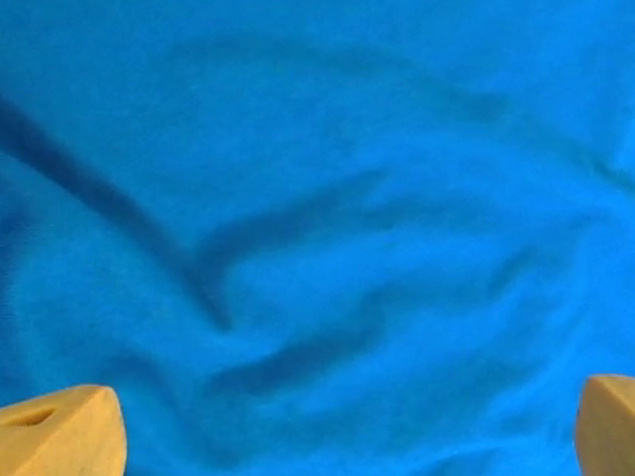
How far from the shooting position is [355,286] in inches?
7.15

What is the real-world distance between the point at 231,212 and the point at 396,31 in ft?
0.23

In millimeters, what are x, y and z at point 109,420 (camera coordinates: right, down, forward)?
(-30, 27, 95)

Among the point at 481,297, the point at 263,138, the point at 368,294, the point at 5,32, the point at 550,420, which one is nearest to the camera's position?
the point at 5,32

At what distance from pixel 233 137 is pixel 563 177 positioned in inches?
4.98

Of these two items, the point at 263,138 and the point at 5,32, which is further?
the point at 263,138

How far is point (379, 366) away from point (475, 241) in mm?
51

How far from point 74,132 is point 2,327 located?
0.04 metres

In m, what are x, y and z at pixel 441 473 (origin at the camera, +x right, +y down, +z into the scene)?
(0.042, 0.079, 0.216)

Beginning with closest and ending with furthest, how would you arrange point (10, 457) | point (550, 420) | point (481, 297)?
1. point (10, 457)
2. point (481, 297)
3. point (550, 420)

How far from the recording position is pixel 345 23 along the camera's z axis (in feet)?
0.55

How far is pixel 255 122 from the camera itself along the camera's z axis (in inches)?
6.23

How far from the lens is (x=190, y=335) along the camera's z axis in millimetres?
160

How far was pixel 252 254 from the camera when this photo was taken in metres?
0.16

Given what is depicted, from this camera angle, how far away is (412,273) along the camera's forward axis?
0.19m

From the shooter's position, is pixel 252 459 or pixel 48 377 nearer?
pixel 48 377

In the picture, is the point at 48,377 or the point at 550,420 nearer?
the point at 48,377

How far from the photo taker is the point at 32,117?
136 millimetres

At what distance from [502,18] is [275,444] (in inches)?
5.76

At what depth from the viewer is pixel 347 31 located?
167 mm

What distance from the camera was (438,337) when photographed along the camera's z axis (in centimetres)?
20.3

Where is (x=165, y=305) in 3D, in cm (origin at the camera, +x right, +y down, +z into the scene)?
(-3.6, 1.6, 15.4)

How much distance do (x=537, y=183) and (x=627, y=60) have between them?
6.6 cm
